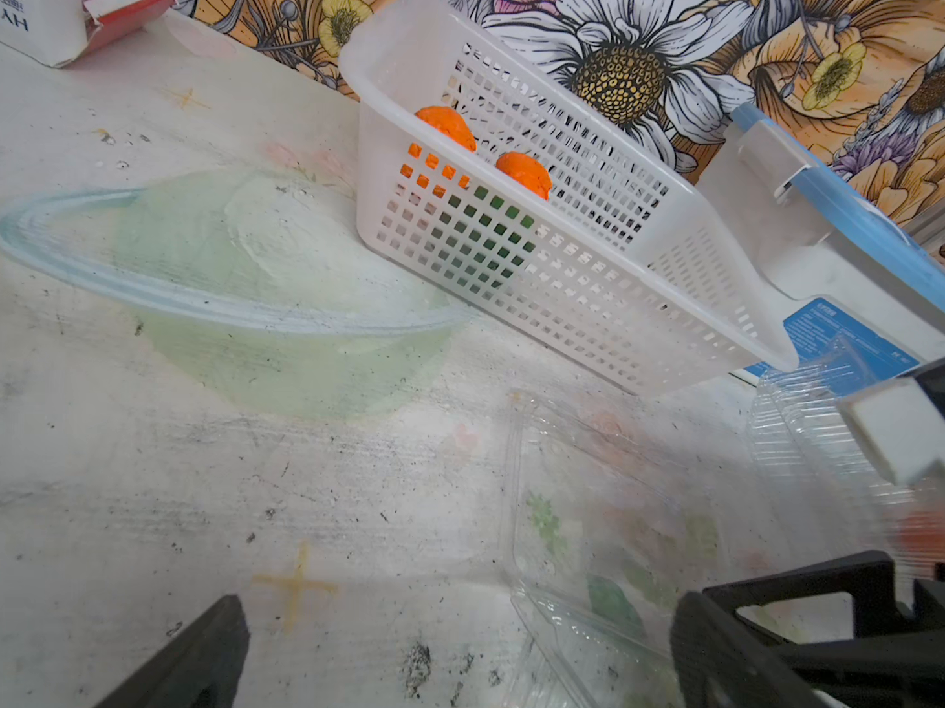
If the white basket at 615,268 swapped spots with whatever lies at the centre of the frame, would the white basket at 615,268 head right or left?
left
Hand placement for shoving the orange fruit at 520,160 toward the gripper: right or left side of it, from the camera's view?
right
